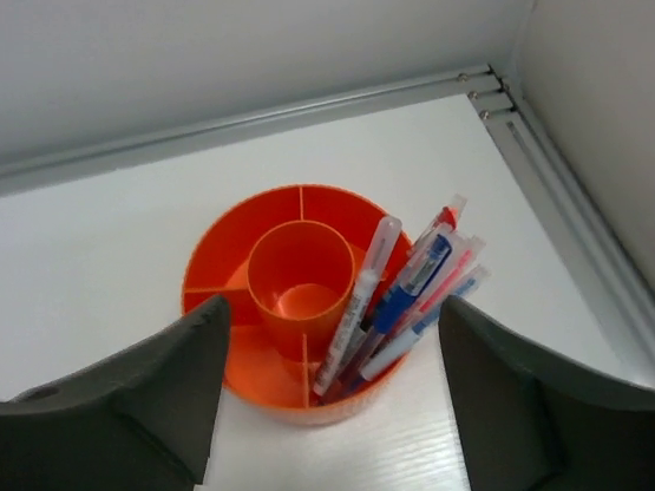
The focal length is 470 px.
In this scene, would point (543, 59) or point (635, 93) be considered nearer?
point (635, 93)

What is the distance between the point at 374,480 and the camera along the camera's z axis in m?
0.316

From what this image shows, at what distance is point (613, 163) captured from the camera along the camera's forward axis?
433mm

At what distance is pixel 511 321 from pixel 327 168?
0.694ft

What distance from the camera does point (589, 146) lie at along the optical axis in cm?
45.7

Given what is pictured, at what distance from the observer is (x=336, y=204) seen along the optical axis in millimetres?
322

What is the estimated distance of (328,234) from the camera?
0.912 ft

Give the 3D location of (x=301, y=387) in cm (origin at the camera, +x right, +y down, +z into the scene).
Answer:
(-1.8, 10.0, 33.0)

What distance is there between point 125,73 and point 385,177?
0.261 metres

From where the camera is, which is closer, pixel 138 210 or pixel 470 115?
pixel 138 210

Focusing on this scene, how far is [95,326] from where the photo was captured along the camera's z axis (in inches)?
14.60

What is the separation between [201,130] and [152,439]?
1.435 feet

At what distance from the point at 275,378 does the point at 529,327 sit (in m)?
0.201

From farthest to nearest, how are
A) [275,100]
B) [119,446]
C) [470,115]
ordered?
[275,100], [470,115], [119,446]

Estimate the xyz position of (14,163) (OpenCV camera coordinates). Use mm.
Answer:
(-312, -82, 465)

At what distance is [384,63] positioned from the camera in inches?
19.60

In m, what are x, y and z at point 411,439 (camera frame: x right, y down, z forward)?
(0.059, 0.137, 0.328)

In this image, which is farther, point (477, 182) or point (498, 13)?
point (498, 13)

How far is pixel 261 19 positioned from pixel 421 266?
311 millimetres

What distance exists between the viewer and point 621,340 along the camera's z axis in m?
0.362

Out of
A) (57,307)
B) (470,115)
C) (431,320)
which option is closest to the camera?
(431,320)

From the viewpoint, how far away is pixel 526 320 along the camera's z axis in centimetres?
36.5

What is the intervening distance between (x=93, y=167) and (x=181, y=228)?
128mm
